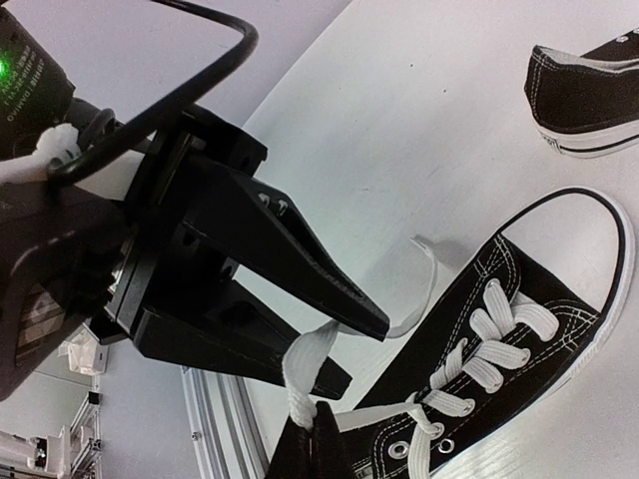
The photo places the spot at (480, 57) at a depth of 0.26 m.
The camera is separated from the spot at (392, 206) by 0.27 m.
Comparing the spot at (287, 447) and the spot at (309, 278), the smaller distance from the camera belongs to the spot at (287, 447).
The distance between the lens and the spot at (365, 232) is 0.28 m.
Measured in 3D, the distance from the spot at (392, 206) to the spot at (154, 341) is 0.21 m.
